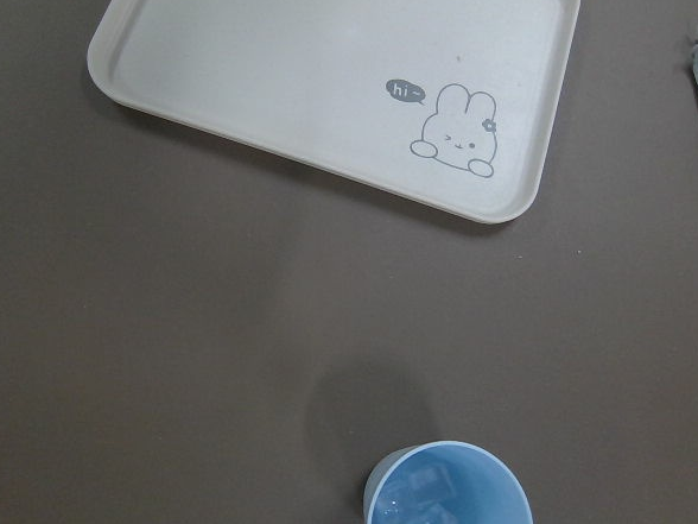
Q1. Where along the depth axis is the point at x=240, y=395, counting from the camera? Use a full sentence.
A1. The point at x=240, y=395 lies at roughly 0.326 m from the camera.

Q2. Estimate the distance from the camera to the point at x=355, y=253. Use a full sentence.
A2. The z-distance from the camera to the point at x=355, y=253 is 0.356 m.

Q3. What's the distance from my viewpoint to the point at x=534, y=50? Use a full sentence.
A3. The depth of the point at x=534, y=50 is 0.408 m.

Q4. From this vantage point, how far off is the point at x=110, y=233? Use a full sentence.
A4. Measured from the camera, the point at x=110, y=233 is 0.340 m away.

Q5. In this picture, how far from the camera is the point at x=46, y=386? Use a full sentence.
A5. From the lens, the point at x=46, y=386 is about 0.315 m away.

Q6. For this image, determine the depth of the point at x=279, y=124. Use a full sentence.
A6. Along the camera's viewing axis, the point at x=279, y=124 is 0.370 m out.

